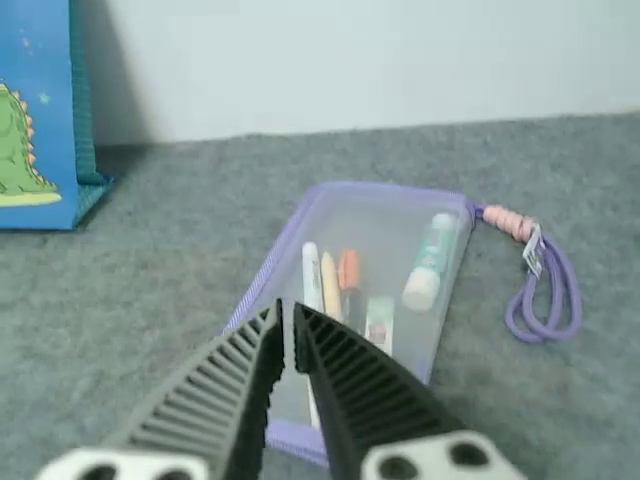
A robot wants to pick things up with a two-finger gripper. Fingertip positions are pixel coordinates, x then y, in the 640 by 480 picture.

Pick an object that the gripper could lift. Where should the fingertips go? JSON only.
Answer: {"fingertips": [[499, 245], [535, 214]]}

